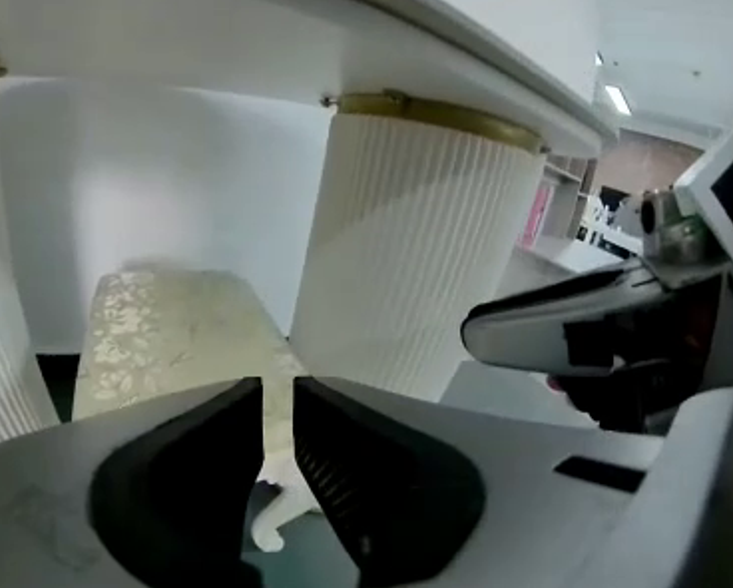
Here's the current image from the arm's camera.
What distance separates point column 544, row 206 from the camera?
114cm
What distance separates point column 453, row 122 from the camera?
25cm
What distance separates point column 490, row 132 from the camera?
25cm
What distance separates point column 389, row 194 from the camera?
29cm
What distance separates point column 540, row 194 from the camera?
114cm
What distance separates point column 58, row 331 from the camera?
40cm
